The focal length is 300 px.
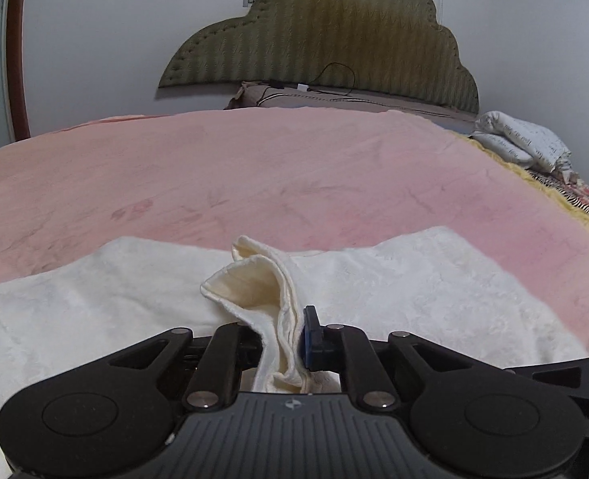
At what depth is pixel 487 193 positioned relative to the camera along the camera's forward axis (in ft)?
1.442

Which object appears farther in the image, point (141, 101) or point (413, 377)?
point (141, 101)

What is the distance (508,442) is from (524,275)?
320 millimetres

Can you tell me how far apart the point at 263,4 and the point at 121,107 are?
81.4cm

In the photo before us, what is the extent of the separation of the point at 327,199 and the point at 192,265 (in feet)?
0.646

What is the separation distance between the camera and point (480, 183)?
0.471 m

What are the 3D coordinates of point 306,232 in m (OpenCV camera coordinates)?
(0.012, -0.007, 0.292)

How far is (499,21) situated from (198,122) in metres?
2.227

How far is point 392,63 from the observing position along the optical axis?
1.406 meters

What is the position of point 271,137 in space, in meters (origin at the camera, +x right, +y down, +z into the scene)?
(-0.040, -0.178, 0.505)

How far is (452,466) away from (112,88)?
5.085 feet

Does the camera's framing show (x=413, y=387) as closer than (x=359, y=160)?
Yes

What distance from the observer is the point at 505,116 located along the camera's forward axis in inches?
32.24

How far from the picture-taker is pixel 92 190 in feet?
1.018

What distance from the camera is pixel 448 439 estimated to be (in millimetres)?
46

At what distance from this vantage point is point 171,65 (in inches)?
43.47

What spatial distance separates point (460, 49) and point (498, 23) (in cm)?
46.8

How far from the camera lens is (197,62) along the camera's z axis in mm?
1136

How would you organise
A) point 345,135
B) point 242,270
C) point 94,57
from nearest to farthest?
1. point 242,270
2. point 345,135
3. point 94,57

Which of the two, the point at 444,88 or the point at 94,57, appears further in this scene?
the point at 444,88

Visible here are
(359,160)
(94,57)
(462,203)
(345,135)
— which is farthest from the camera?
(94,57)

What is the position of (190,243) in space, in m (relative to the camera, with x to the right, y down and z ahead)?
(-0.094, 0.004, 0.262)

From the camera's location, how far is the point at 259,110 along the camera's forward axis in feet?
2.153
